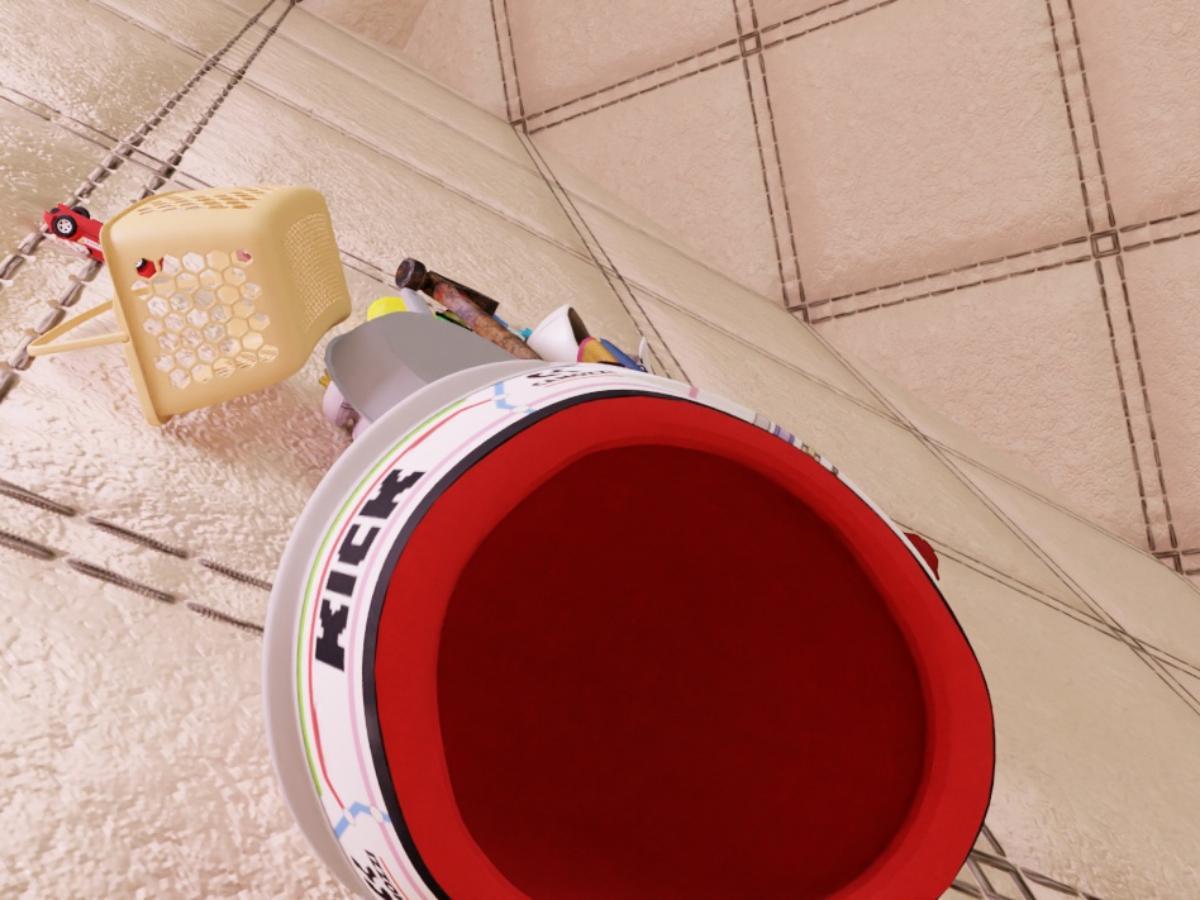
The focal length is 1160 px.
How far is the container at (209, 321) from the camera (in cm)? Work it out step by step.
Opposite edges: (28, 351), (337, 245)
True span ≈ 21.4 cm
Span in the image = √((337 − 28)² + (351 − 245)²) = 327 px
Distance from the camera = focal length × true span / span in the image = 1160 × 21.4 / 327 = 75.9 cm
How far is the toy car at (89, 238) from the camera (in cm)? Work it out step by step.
Opposite edges: (46, 210), (155, 274)
True span ≈ 9.6 cm
Span in the image = √((155 − 46)² + (274 − 210)²) = 126 px
Distance from the camera = focal length × true span / span in the image = 1160 × 9.6 / 126 = 88.4 cm
